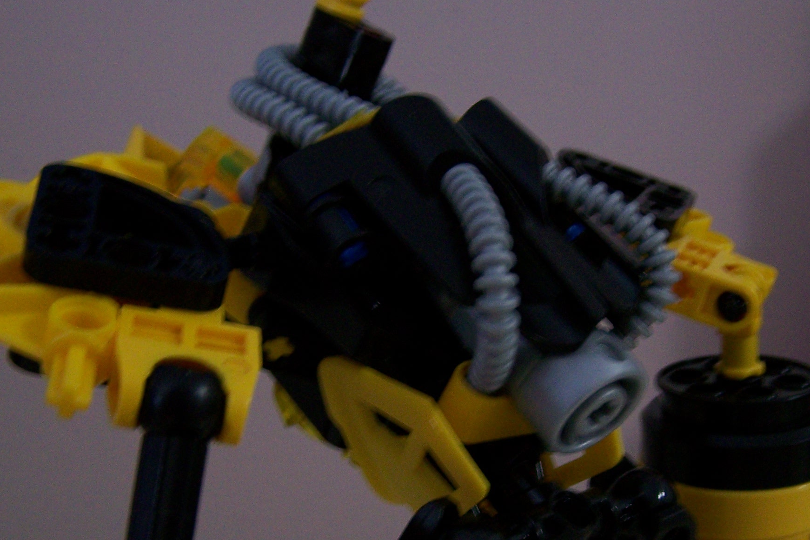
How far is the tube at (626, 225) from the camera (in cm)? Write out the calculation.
Endpoints: (548, 161), (637, 340)
Actual span ≈ 2.7 cm
Span in pixels = √((637 - 548)² + (340 - 161)²) = 200 px
Focal length ≈ 1440 px
Depth = focal length × actual span / span in pixels = 1440 × 2.7 / 200 = 19.4 cm
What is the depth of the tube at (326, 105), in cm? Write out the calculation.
Endpoints: (259, 54), (396, 98)
Actual span ≈ 2.2 cm
Span in pixels = √((396 - 259)² + (98 - 54)²) = 144 px
Depth = focal length × actual span / span in pixels = 1440 × 2.2 / 144 = 22.0 cm
